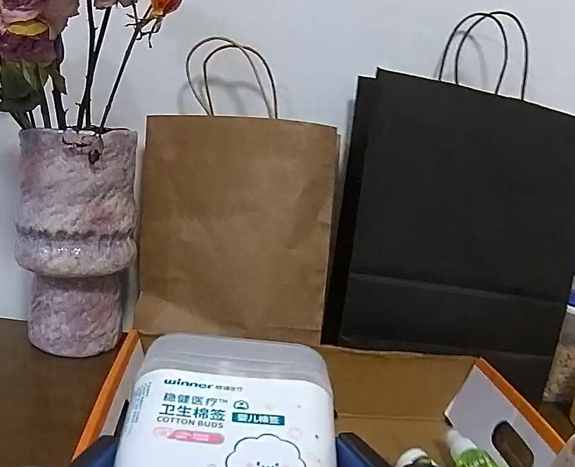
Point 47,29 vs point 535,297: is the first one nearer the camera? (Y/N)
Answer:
Y
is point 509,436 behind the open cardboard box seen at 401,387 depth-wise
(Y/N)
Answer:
N
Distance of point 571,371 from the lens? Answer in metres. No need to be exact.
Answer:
0.56
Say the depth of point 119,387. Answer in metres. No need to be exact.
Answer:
0.36
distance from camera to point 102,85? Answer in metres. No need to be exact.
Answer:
0.59
